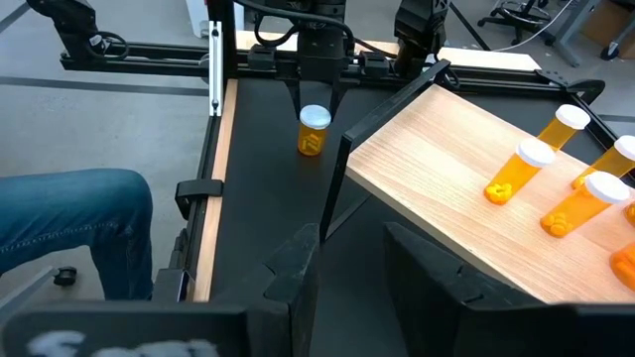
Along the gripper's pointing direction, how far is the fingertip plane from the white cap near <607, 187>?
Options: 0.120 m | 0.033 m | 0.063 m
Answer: 0.120 m
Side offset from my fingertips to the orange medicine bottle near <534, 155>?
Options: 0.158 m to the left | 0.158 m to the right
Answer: 0.158 m to the right
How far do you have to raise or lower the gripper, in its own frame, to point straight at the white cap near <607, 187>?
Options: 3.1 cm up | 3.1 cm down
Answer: 3.1 cm down
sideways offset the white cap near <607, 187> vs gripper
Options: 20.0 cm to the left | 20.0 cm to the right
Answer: 20.0 cm to the right
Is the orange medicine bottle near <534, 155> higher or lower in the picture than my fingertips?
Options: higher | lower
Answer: higher
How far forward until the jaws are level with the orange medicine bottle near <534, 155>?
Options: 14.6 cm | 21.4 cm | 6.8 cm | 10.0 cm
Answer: 14.6 cm
